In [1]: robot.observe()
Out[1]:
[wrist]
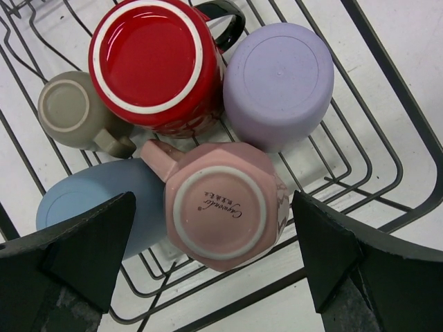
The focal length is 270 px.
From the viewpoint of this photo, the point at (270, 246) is 5.4 inches away.
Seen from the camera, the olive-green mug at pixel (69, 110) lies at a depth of 8.0 inches.
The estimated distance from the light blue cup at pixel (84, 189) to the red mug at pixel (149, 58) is 3.4 inches.
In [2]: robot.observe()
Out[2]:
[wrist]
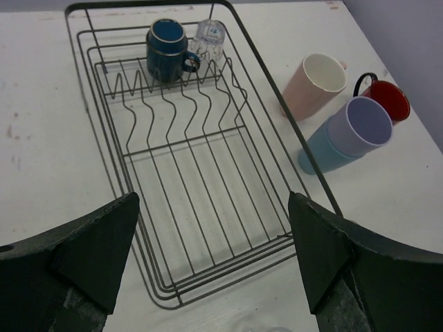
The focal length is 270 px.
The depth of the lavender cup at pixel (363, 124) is 16.2 inches.
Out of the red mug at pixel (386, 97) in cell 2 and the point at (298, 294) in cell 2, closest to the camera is the point at (298, 294) in cell 2.
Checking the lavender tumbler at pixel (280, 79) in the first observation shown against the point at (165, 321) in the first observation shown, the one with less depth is the lavender tumbler at pixel (280, 79) in the first observation shown.
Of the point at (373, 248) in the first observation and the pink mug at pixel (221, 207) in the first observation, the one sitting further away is the pink mug at pixel (221, 207) in the first observation.
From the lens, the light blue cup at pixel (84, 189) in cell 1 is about 5.8 inches away.
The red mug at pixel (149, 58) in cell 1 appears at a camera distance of 6.5 inches.
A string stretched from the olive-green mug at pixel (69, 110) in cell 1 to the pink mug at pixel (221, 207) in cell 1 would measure 5.8 inches.
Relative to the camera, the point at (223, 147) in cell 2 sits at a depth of 18.2 inches.
